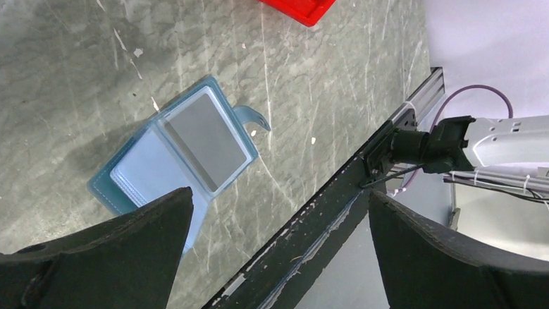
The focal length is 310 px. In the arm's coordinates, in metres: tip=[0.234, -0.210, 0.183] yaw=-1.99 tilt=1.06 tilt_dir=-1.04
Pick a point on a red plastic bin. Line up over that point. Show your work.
Red plastic bin: pixel (293, 2)
Spot straight below the gripper: (159, 168)
Error right in the image ≈ 0.139 m
Error up in the image ≈ 0.166 m
Image right, in the arm's axes = (cos(yaw), sin(yaw)) = (cos(-1.99), sin(-1.99)) = (-0.407, -0.913)
Image up, in the arm's axes = (-sin(yaw), cos(yaw)) = (0.913, -0.407)
Move = error right × image right + error up × image up = 0.139 × (-0.407, -0.913) + 0.166 × (0.913, -0.407) = (0.095, -0.194) m
New position = tip + move = (0.234, -0.210) + (0.095, -0.194) = (0.329, -0.404) m
Distance to move = √(0.095² + (-0.194)²) = 0.216 m
Lined up to begin with (within 0.02 m)? 0.216 ≥ 0.02, so no
